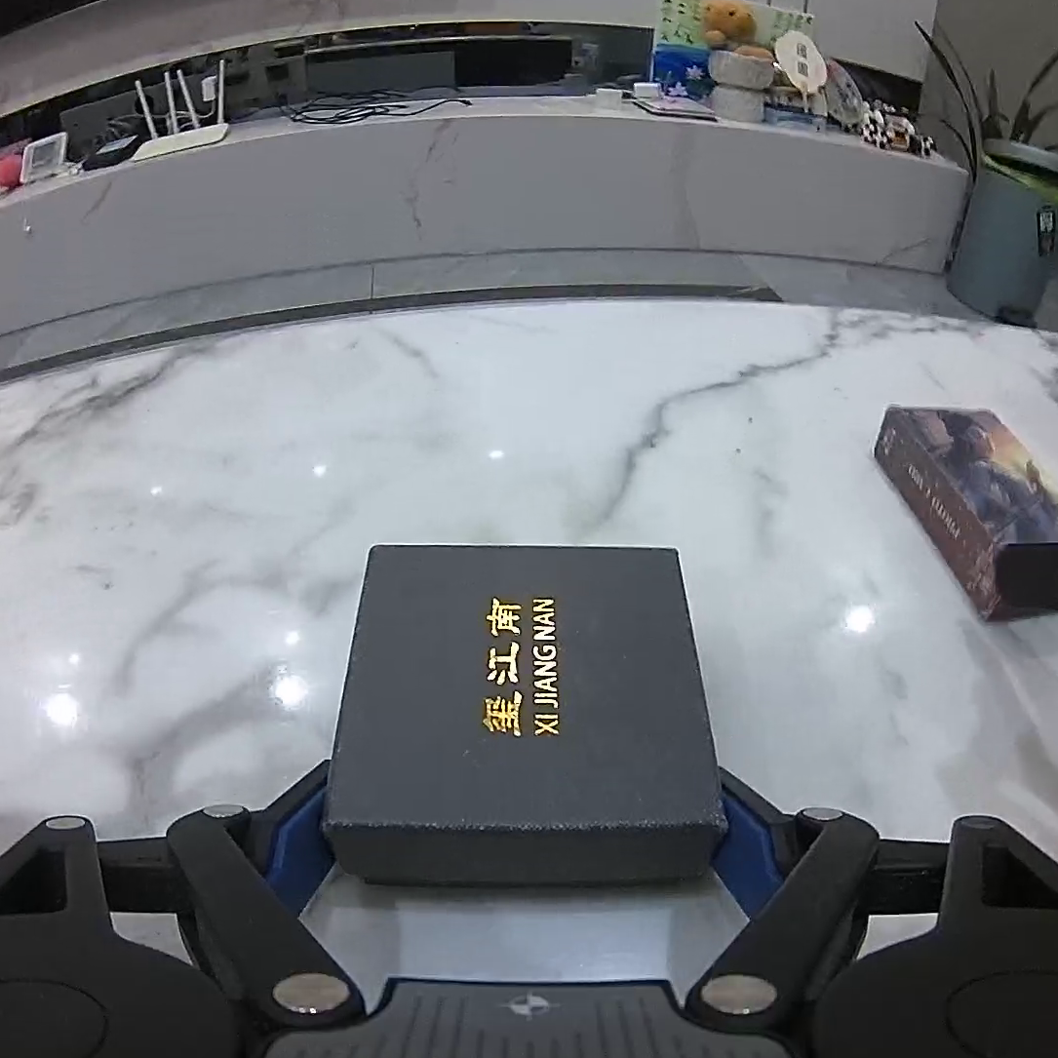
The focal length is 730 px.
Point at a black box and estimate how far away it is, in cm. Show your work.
Location: (537, 741)
Endpoints: (339, 715), (707, 715)
Size in pixels = 707 - 339 = 368 px
Physical size: about 6.8 cm
Distance from the camera = focal length * physical size / size in pixels = 730 * 6.8 / 368 = 13.5 cm
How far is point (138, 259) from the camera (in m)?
1.049
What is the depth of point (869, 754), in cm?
17.5
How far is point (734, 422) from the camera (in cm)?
26.9
